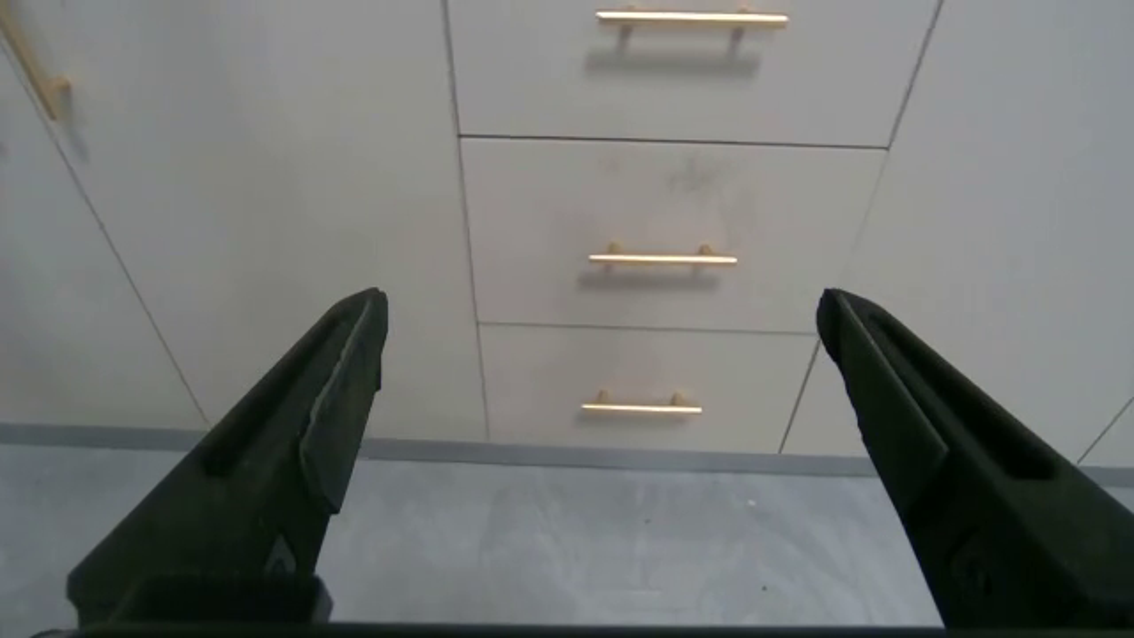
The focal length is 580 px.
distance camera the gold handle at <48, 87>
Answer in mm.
505
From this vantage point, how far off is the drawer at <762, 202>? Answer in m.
0.546
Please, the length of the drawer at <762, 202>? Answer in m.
0.375
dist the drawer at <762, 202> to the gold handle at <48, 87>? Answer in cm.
64.7
